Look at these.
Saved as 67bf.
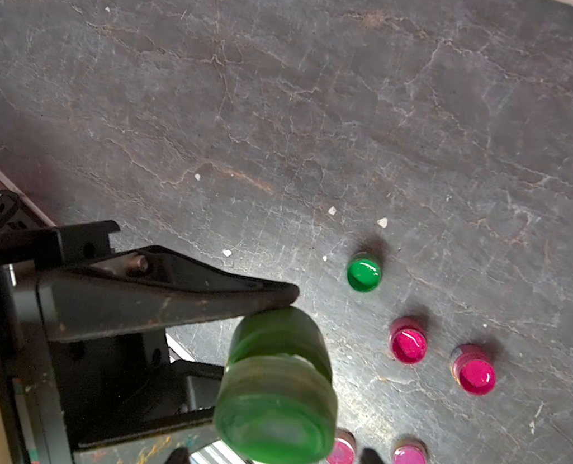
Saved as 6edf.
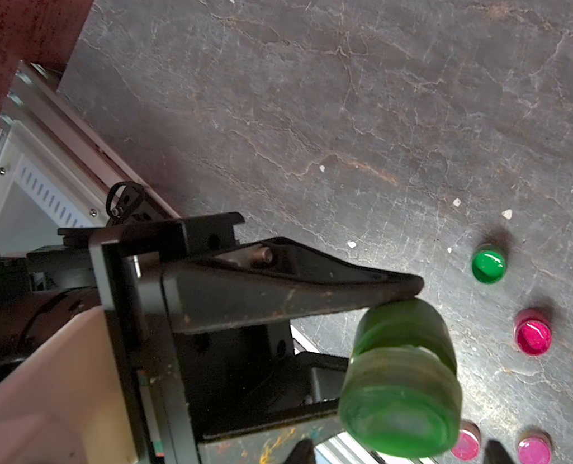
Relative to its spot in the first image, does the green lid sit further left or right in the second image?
right

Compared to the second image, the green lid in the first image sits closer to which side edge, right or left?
left

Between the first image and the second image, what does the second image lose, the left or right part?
right

